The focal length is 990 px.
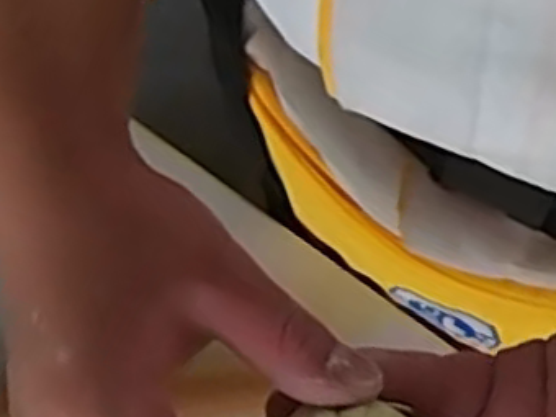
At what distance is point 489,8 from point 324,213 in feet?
0.75

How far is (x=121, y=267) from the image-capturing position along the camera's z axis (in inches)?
10.35

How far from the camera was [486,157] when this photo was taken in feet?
0.84

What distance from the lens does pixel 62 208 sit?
0.27 metres

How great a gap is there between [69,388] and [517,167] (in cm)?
12.5

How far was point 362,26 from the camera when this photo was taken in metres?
0.23

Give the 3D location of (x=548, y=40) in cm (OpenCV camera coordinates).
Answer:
(6.3, -3.9, 23.1)

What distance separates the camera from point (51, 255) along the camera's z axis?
0.866 feet

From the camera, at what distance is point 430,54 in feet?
0.77

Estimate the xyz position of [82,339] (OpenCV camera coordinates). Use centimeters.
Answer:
(-4.8, 3.3, 25.1)

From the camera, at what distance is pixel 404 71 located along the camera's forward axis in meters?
0.24

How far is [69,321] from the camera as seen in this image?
0.25m

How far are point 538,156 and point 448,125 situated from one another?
24mm

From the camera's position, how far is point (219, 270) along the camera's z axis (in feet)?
0.88

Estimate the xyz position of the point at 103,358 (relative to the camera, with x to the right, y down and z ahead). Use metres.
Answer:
(-0.043, 0.038, 0.251)
